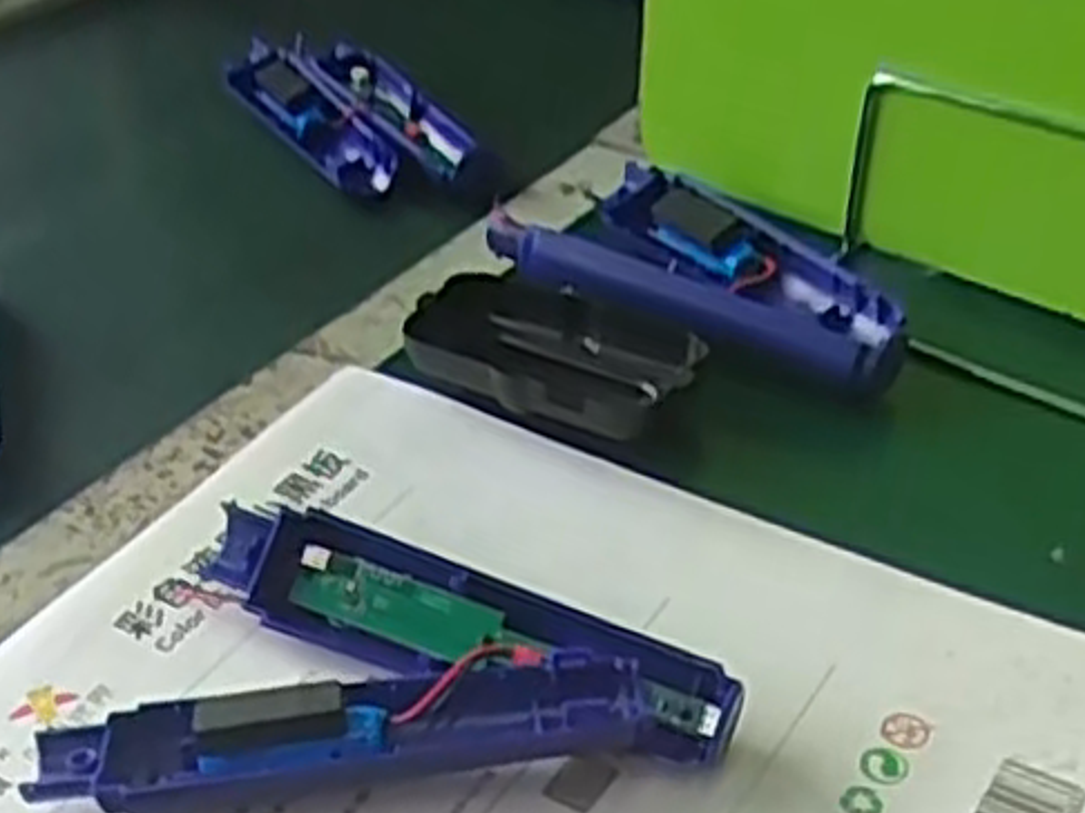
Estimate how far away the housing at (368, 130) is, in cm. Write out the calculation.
Opposite edges: (297, 39), (467, 185)
Real span: about 11.7 cm
Span in the image = sqrt((467 - 297)^2 + (185 - 39)^2) = 224 px
Focal length: about 1390 px
Distance from the camera = focal length * real span / span in the image = 1390 * 11.7 / 224 = 72.6 cm
